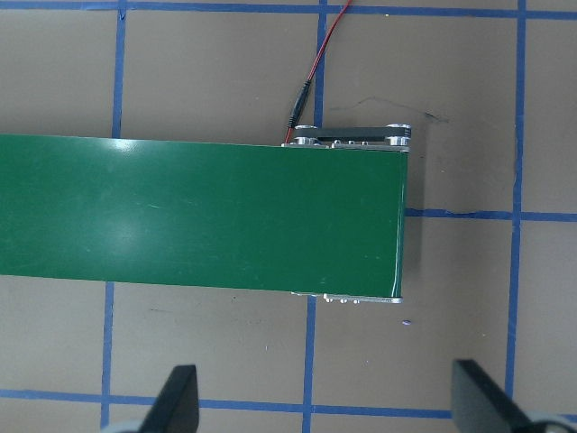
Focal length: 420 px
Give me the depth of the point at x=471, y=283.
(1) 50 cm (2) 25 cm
1
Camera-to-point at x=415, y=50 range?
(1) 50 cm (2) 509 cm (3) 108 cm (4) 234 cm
1
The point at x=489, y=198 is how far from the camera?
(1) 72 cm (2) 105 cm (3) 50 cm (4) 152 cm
3
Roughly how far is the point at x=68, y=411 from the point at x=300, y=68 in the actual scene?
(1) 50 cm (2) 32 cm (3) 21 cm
1
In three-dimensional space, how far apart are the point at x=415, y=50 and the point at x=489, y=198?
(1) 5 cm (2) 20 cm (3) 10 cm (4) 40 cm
2
